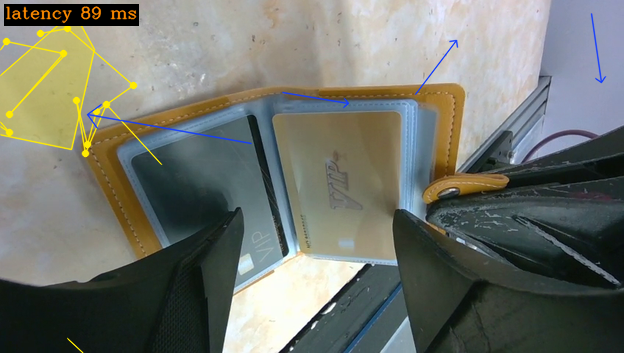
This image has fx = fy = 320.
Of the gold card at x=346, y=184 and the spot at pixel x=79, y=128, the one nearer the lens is the spot at pixel x=79, y=128.
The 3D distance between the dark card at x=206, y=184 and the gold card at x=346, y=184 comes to 6.3 centimetres.
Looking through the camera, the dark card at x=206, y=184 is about 14.0 centimetres away.
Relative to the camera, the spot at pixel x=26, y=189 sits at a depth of 10.7 centimetres.
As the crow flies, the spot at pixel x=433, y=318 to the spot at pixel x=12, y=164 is 14.3 centimetres.
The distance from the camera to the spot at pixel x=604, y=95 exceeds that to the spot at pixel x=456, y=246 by 43.6 centimetres.
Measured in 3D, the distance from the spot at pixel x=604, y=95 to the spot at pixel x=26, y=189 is 74.0 centimetres.
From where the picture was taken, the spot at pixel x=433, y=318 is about 9.6 centimetres away.
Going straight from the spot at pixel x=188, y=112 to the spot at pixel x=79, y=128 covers 3.9 centimetres.
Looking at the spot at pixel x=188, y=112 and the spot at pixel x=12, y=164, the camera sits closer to the spot at pixel x=12, y=164.
